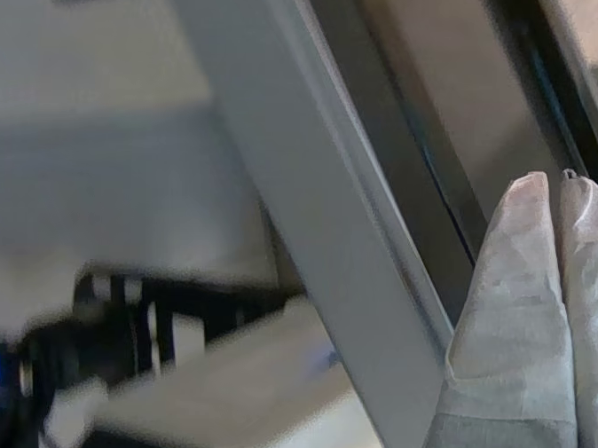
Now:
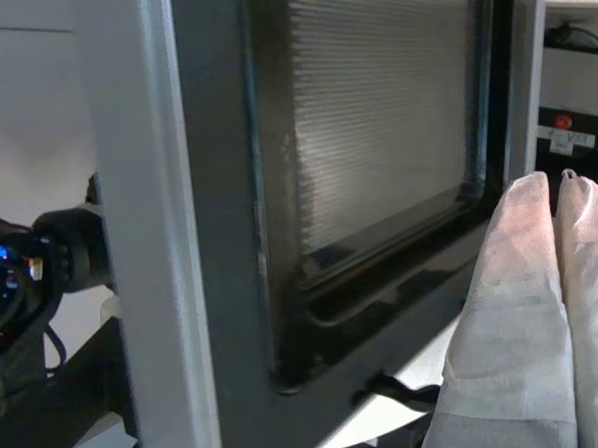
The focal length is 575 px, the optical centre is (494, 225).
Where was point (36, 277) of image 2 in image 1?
[26, 387]
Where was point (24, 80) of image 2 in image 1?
[8, 190]
